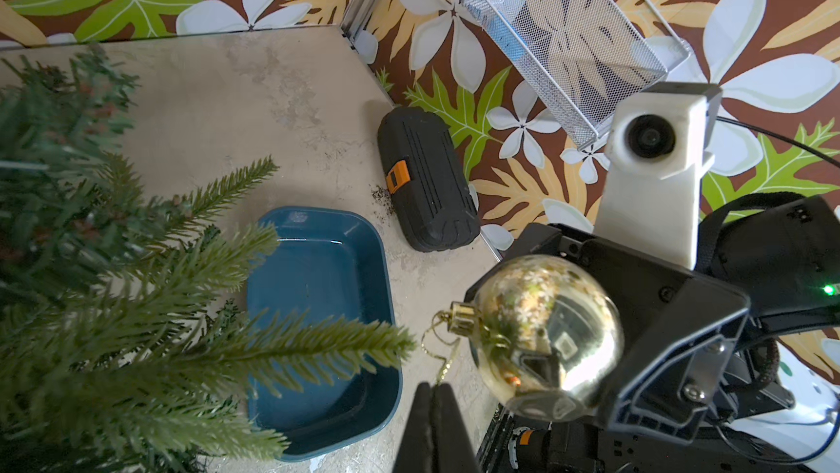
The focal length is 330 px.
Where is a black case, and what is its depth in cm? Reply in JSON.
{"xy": [433, 204], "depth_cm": 54.1}
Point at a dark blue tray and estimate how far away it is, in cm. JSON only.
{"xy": [323, 275], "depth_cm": 44.6}
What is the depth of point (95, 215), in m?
0.103
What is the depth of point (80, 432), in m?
0.094
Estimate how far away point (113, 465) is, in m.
0.098
